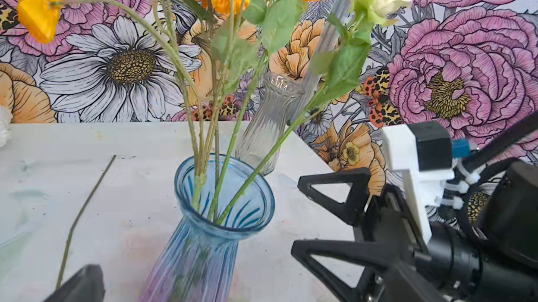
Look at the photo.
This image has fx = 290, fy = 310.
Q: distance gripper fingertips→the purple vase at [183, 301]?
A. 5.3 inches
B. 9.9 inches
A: B. 9.9 inches
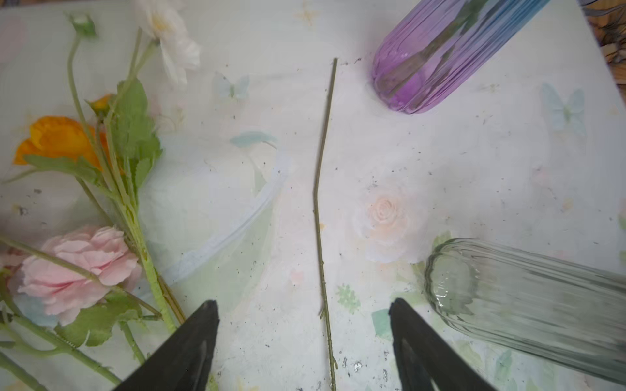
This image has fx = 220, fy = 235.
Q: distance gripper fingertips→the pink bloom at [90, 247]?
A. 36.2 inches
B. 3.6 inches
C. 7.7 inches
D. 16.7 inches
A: C. 7.7 inches
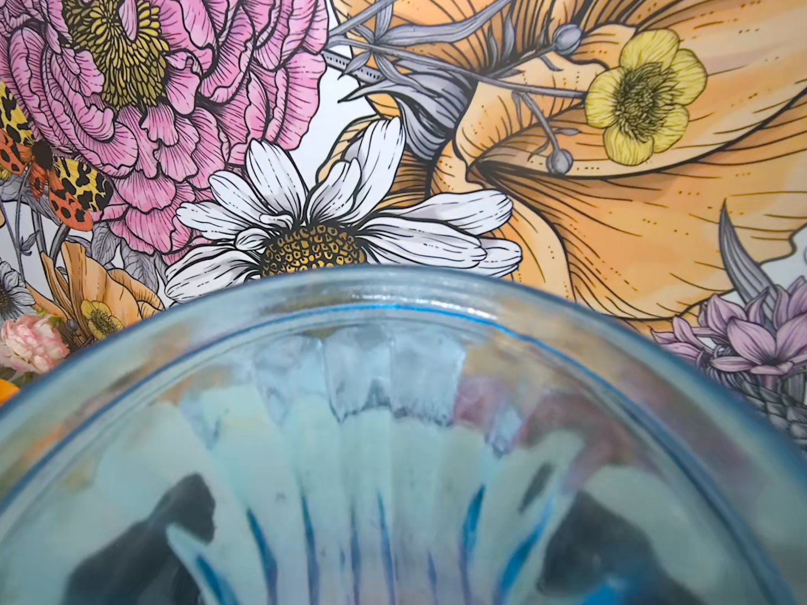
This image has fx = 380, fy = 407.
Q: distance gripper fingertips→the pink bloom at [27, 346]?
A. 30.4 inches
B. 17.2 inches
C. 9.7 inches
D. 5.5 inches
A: B. 17.2 inches
